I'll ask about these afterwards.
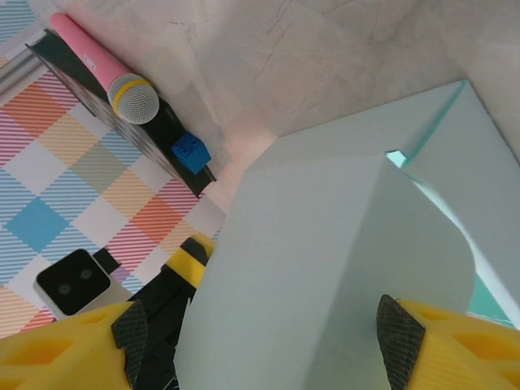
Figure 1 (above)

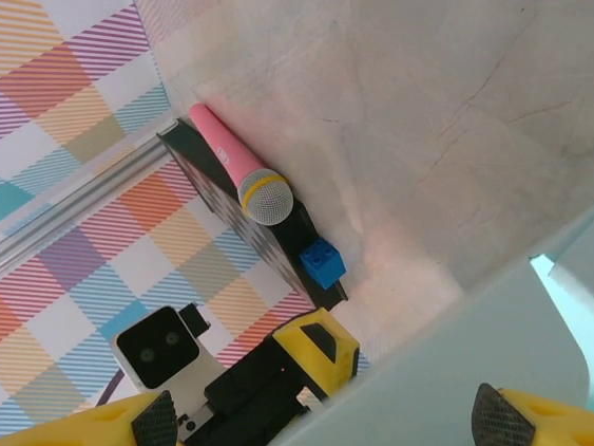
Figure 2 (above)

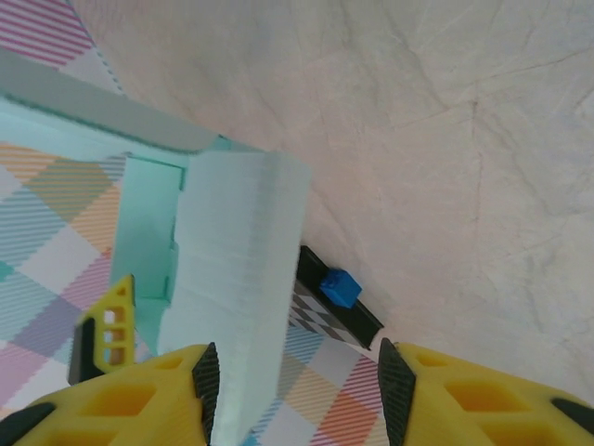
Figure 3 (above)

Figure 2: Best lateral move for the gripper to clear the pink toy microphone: right.
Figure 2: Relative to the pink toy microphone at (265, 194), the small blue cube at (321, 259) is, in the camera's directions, 54 mm right, 62 mm down and 39 mm forward.
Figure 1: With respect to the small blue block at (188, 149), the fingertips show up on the right side of the frame.
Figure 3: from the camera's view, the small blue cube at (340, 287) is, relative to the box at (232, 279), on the right.
